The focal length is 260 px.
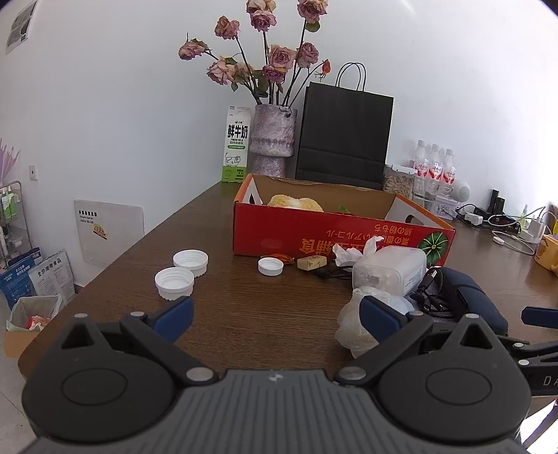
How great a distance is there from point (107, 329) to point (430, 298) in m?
0.296

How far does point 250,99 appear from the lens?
76.6 centimetres

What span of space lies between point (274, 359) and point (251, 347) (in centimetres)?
2.2

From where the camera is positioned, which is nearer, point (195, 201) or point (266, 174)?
point (195, 201)

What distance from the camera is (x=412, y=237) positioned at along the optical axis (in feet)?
1.076

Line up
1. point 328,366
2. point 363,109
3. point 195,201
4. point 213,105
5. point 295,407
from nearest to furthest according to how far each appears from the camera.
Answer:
point 295,407
point 328,366
point 195,201
point 363,109
point 213,105

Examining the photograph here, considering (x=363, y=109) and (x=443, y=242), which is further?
(x=363, y=109)

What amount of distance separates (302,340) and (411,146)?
810mm

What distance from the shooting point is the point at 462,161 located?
0.762 metres

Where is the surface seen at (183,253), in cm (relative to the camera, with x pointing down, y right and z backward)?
(2.3, -11.0, -29.6)

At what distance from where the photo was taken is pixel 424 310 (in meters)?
0.240

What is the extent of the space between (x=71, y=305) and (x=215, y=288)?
0.527 ft

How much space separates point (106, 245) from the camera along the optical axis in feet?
3.304

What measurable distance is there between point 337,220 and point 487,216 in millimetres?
838

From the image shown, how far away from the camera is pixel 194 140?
0.827m

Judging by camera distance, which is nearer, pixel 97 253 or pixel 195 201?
pixel 195 201

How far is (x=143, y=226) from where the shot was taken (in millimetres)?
960

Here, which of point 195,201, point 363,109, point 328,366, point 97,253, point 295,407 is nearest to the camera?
point 295,407

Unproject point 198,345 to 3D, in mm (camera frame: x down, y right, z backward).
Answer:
(91, -64, -191)

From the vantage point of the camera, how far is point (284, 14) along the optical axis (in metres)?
0.641

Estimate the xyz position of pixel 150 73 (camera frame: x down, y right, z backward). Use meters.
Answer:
(-0.585, -0.464, -0.742)

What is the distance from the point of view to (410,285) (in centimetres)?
25.2

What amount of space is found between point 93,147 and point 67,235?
510 millimetres
